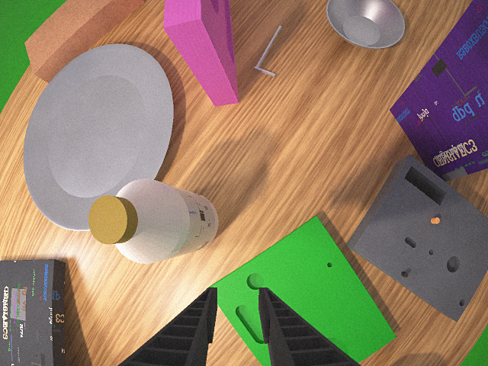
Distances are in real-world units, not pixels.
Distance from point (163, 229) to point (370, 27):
13.2in
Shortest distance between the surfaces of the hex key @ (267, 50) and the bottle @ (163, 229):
6.2in
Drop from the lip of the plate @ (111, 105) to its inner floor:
0.6in
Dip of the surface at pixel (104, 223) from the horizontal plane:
0 deg
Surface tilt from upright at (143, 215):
32 deg
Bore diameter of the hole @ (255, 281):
0.7in
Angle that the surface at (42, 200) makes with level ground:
23 deg
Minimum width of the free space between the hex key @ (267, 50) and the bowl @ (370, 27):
2.4in
